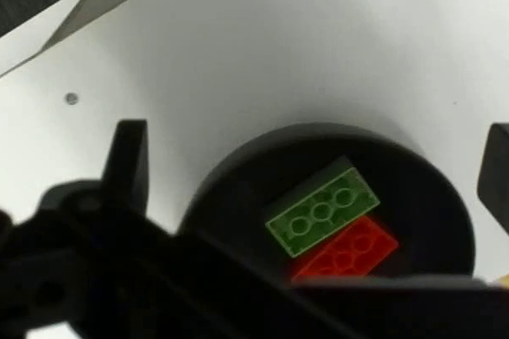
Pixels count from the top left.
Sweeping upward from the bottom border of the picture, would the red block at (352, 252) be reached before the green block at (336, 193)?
Yes
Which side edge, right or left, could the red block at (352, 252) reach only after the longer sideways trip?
Left
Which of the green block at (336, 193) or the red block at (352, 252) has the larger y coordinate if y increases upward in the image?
The green block
